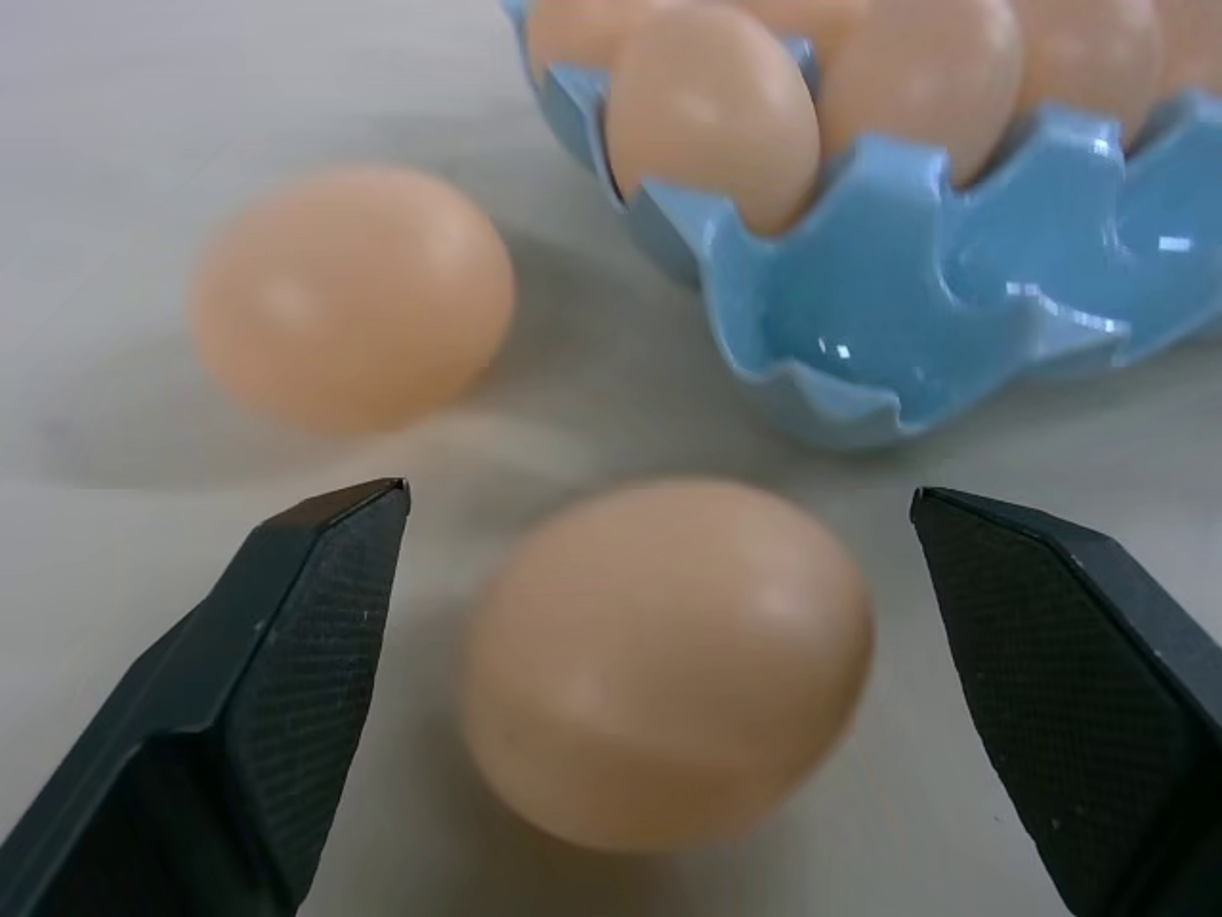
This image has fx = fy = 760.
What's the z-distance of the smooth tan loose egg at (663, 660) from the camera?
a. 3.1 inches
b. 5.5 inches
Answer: a.
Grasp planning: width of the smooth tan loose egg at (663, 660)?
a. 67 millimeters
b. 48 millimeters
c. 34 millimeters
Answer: b.
